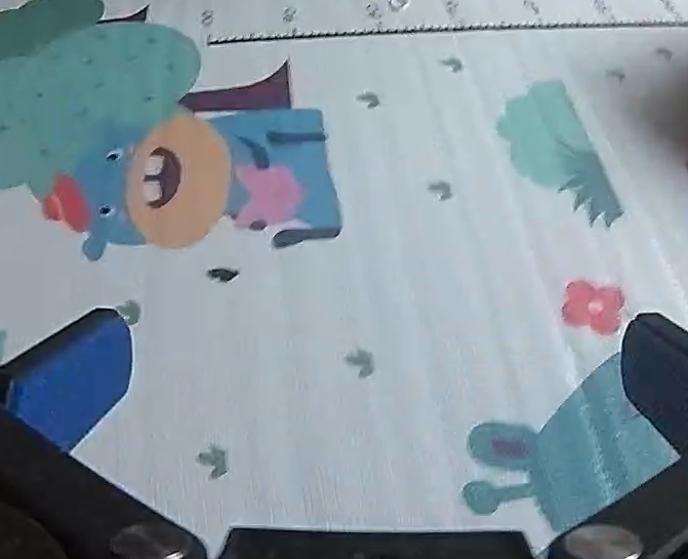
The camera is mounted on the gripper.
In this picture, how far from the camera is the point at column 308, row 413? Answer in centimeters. 56.2
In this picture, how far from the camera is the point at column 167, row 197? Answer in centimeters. 69.1
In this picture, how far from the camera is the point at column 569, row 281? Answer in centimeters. 63.6
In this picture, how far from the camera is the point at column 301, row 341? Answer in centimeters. 60.1
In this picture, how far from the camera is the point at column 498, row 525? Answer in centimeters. 50.7
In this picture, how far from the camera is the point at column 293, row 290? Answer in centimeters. 63.0
